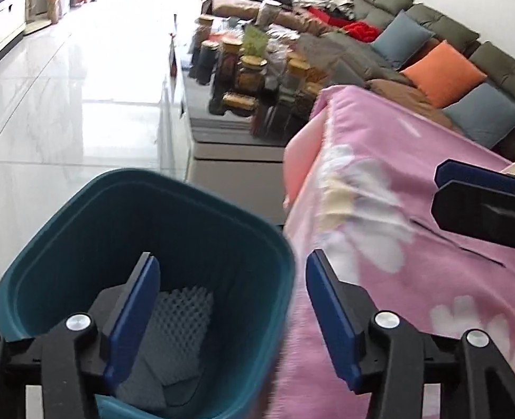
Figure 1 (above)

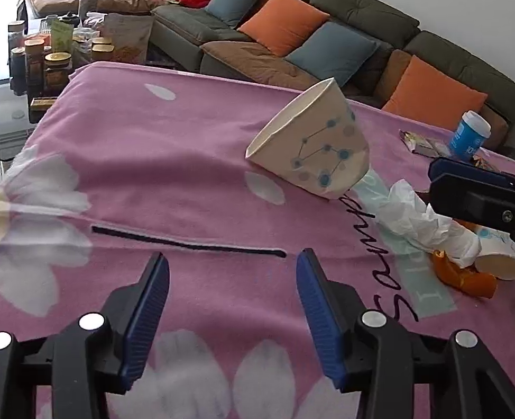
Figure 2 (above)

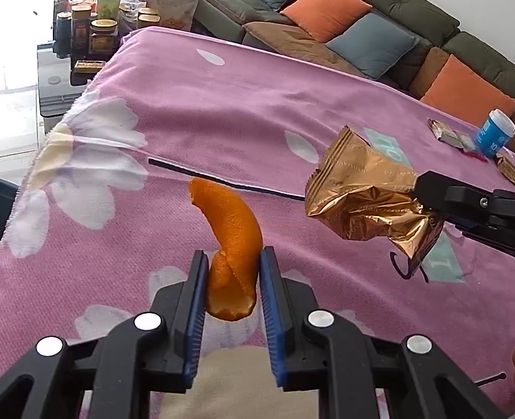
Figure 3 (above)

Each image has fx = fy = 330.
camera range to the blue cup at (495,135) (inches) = 15.2
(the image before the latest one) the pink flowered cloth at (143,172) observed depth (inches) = 8.0
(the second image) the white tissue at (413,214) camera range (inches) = 10.4
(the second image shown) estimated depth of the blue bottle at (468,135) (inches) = 16.9
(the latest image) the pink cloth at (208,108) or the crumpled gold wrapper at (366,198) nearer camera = crumpled gold wrapper
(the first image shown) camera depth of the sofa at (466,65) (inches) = 55.5
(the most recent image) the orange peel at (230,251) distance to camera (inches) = 4.5
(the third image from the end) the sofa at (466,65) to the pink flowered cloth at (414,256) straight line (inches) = 70.5
